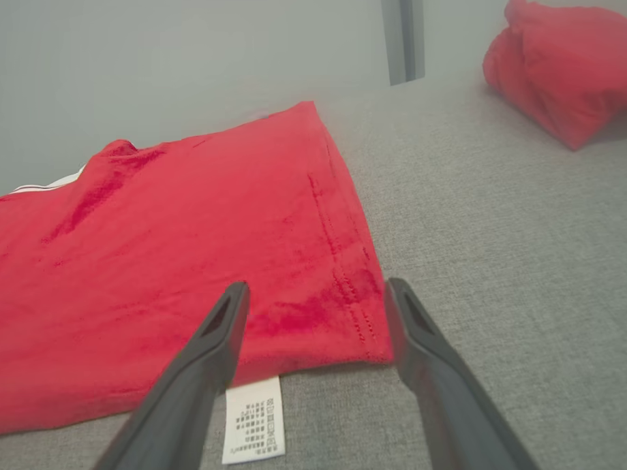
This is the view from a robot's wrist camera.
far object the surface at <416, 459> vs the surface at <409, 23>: surface at <409, 23>
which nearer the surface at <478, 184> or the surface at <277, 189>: surface at <478, 184>
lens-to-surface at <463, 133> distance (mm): 252
